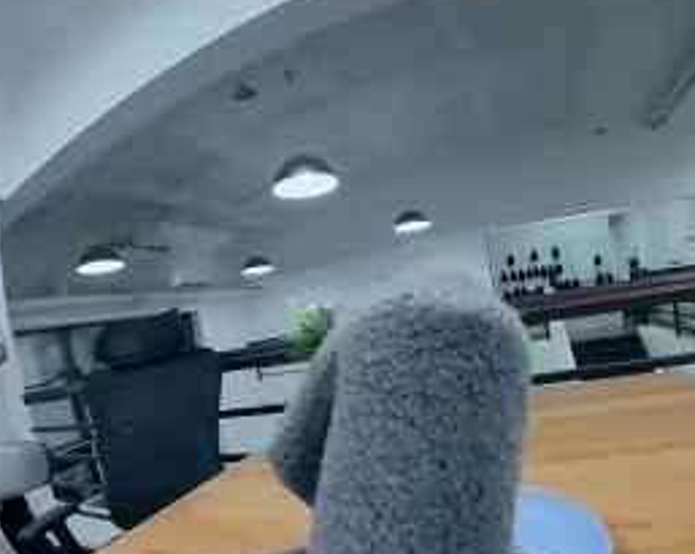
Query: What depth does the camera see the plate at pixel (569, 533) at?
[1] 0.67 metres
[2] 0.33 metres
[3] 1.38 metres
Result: 2
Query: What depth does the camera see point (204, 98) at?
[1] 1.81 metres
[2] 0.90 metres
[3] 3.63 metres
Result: 3
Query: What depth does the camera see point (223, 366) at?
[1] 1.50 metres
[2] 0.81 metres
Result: 1
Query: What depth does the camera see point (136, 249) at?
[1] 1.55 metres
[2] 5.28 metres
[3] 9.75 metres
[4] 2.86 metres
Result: 2
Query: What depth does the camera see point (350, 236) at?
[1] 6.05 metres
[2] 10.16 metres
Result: 1
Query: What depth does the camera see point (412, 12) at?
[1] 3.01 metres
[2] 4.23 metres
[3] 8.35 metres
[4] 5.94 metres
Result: 1
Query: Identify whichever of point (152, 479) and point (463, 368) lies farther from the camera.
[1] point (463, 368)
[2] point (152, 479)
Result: 2
